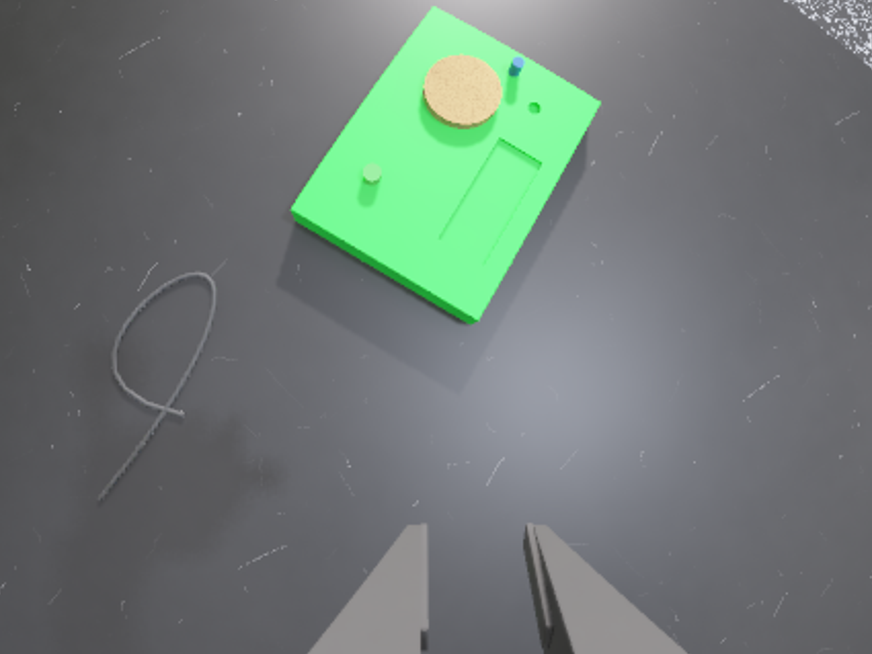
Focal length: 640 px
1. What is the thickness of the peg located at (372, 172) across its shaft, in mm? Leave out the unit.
11
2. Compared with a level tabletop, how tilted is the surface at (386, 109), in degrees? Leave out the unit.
0
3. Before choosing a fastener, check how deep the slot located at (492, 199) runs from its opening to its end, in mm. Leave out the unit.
3
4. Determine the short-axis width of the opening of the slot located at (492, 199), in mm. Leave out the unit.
32
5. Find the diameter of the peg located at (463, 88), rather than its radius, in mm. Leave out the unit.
50
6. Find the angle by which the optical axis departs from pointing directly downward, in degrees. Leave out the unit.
8
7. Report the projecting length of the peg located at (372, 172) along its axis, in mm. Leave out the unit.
9
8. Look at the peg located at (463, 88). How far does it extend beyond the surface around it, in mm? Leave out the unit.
9
